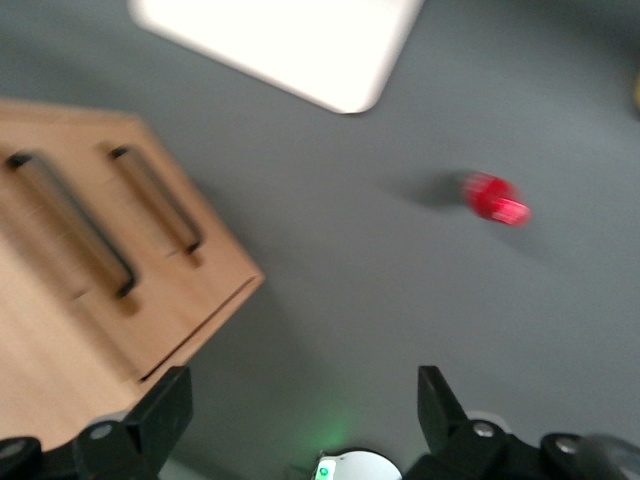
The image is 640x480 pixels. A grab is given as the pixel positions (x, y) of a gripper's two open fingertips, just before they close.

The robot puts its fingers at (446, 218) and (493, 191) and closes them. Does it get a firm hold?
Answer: No

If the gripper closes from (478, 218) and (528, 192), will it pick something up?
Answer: Yes

